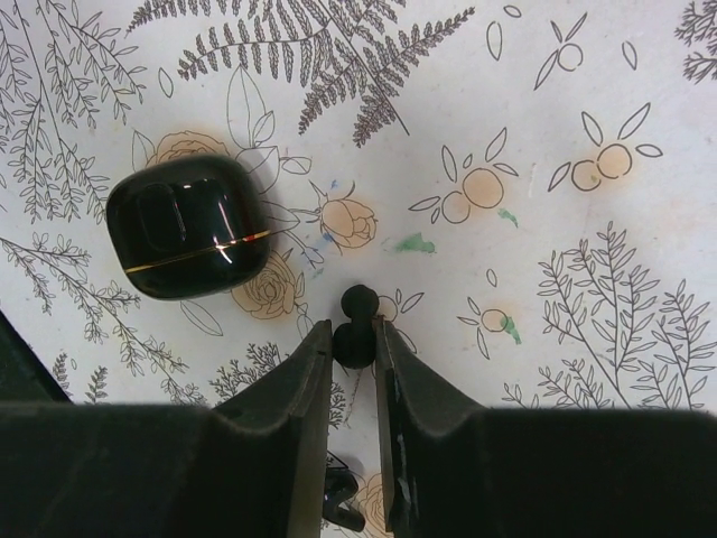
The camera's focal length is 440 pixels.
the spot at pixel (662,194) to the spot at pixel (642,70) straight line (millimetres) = 35
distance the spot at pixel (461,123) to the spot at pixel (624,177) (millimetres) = 49
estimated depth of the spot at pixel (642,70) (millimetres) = 117
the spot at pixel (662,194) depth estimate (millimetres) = 124
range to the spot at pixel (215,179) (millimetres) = 132
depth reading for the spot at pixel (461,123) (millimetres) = 130
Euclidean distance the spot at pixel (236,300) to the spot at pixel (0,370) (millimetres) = 135
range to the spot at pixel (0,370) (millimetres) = 205
